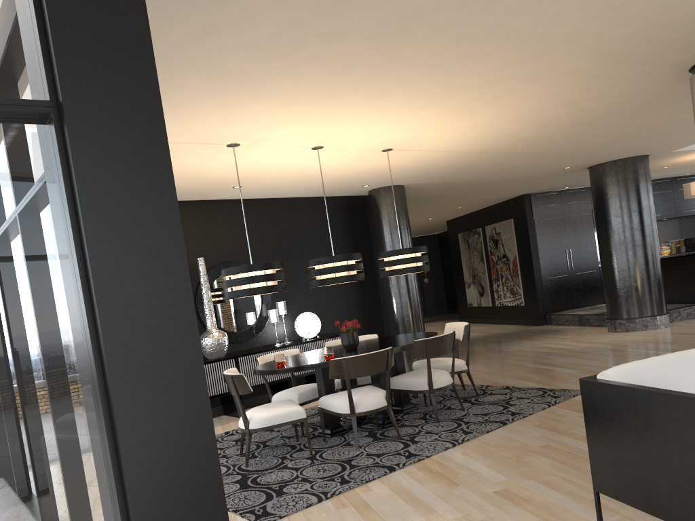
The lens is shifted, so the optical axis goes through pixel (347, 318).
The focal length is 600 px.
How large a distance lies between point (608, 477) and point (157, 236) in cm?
235

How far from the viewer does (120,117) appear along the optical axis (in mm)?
1851

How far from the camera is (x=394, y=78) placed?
411 cm

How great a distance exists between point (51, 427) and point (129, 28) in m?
1.26

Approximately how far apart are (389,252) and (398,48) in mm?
2699

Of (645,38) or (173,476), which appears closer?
(173,476)

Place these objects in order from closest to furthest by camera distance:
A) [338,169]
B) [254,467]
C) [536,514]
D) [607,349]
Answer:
1. [536,514]
2. [254,467]
3. [338,169]
4. [607,349]

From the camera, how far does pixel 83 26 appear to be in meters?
1.80

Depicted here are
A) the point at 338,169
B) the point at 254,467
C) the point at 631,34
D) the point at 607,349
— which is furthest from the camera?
the point at 607,349

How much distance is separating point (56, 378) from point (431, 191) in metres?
8.70

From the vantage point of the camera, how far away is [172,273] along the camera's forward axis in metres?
1.92

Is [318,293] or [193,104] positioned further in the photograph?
[318,293]

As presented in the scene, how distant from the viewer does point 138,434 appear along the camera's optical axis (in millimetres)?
1840

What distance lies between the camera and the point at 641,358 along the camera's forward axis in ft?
23.8

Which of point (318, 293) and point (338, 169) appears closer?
point (338, 169)

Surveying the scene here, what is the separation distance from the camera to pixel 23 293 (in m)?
1.78

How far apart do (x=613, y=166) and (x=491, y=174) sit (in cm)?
212

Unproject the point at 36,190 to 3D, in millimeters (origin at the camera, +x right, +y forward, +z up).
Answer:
(-940, 1815, 387)

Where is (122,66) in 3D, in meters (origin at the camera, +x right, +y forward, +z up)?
(-0.70, 1.86, 0.78)

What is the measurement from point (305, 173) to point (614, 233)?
5477 millimetres

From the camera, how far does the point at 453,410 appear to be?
592cm

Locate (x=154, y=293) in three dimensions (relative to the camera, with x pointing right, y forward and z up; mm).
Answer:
(-608, 1887, 77)

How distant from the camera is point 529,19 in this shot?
3442mm
